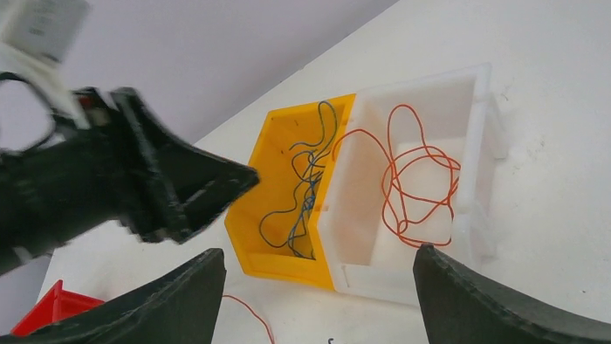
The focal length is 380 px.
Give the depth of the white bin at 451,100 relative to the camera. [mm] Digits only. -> 324
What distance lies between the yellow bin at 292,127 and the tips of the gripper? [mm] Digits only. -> 301
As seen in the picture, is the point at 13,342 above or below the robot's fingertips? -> below
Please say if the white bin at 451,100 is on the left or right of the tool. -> right
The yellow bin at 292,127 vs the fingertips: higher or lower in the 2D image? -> higher
